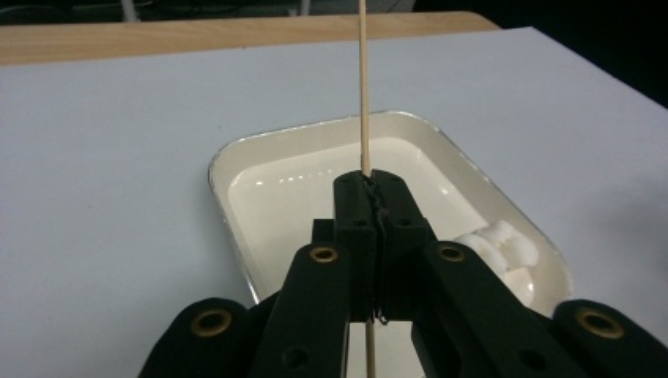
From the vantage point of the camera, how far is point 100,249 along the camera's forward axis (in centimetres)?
15.3

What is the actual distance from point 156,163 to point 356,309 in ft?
0.52

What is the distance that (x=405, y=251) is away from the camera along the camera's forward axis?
0.256 feet

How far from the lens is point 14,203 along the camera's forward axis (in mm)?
160

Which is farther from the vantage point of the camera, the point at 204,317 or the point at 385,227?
the point at 385,227

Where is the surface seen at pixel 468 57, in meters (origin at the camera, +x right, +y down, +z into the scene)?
(0.141, -0.139, 0.357)

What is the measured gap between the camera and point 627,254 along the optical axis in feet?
0.69

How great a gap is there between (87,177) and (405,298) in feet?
0.58

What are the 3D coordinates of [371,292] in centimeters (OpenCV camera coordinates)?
(0.9, 2.4, 8.0)

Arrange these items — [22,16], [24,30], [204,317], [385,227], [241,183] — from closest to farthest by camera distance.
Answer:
1. [204,317]
2. [385,227]
3. [241,183]
4. [24,30]
5. [22,16]

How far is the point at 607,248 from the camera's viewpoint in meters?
0.21

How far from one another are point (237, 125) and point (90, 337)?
14.0 cm

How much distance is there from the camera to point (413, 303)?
79 mm

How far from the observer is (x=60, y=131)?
193 millimetres

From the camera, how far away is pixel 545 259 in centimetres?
17.8

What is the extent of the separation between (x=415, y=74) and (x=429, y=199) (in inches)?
5.96

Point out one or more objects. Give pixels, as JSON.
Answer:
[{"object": "thin wooden skewer", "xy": [363, 87]}]

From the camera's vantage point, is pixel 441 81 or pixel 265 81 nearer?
pixel 265 81
